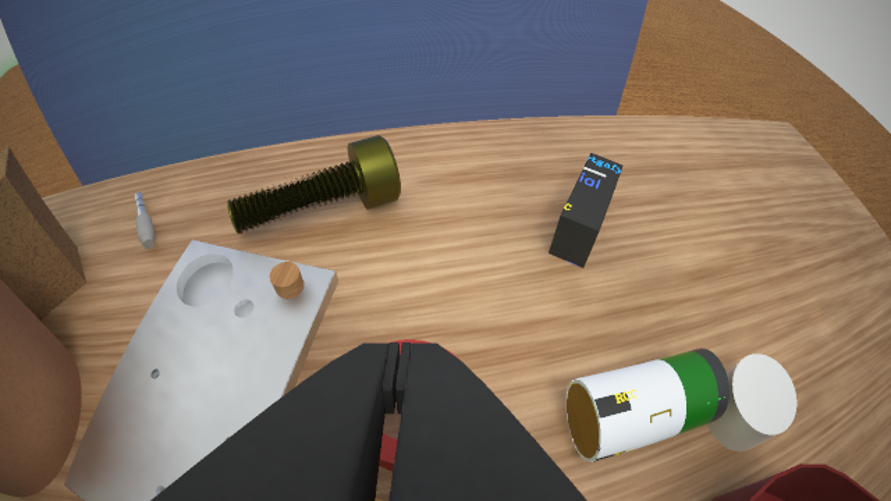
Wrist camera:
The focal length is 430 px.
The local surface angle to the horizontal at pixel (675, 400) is 20 deg.
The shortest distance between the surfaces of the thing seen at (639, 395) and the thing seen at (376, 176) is 12.8 centimetres.
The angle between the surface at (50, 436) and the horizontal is 86 deg.
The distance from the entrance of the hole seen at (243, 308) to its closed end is 0.3 centimetres.
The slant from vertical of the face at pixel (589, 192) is 90 deg.
